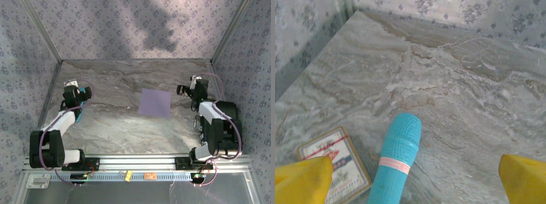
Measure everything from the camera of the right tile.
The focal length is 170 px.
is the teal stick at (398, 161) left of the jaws Yes
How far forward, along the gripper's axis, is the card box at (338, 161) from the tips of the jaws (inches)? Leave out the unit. 3.1
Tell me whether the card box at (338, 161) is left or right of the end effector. left
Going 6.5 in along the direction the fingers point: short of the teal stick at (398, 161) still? No
